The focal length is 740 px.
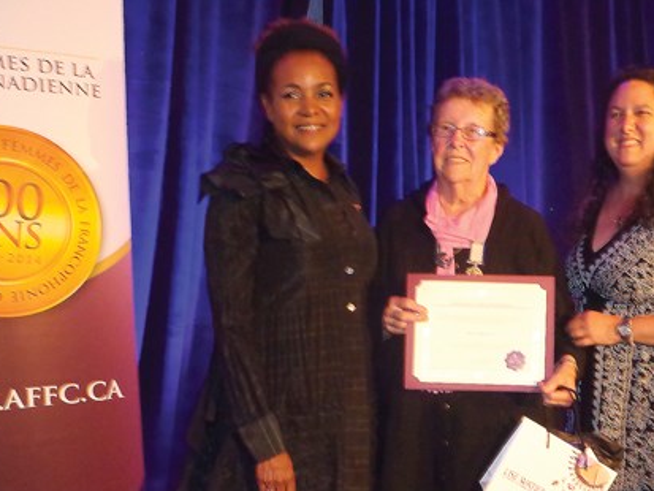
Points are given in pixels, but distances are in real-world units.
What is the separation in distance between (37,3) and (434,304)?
1.54 metres

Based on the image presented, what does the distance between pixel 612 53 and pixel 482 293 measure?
2616mm

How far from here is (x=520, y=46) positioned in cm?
368

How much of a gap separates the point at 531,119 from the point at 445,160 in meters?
1.97

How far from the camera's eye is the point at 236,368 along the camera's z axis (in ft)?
5.49

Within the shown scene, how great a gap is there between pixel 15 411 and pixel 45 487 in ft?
0.90

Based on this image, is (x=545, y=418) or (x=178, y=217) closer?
(x=545, y=418)

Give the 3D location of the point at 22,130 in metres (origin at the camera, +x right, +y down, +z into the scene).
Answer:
(-0.94, -0.35, 2.31)

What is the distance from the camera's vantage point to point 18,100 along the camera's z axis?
2.30 m

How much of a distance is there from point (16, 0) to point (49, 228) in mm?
702

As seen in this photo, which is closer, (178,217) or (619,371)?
(619,371)

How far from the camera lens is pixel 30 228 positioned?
91.6 inches

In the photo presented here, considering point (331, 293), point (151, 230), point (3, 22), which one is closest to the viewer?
point (331, 293)

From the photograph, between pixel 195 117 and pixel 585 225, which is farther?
pixel 195 117

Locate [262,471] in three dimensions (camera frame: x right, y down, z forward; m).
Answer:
(-0.14, 0.50, 1.67)

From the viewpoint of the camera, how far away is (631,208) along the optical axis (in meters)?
2.12

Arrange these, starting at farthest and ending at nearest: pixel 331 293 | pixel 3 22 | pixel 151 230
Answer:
pixel 151 230 > pixel 3 22 > pixel 331 293

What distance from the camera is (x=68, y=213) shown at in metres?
2.40

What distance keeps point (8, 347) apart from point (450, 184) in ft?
4.77

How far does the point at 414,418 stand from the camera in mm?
1949

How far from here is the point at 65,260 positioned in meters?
2.40

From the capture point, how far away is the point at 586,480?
1.88m

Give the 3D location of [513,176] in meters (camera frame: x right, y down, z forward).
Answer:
(0.93, -0.34, 3.70)
